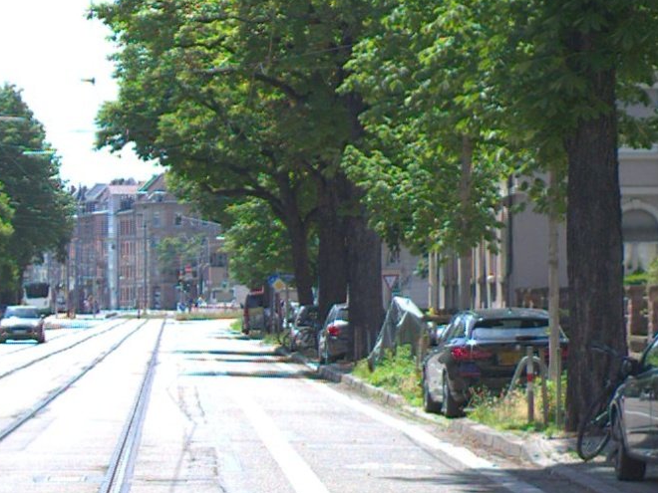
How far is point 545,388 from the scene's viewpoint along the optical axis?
139ft

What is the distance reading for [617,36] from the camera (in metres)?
33.3

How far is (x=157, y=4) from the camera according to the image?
77.0m

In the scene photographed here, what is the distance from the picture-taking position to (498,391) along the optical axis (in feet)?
134

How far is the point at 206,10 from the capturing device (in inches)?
3016

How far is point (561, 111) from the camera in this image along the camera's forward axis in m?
33.9

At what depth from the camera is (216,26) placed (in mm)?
76229

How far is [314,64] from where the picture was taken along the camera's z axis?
75.1 meters

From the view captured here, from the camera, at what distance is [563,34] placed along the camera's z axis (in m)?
34.1
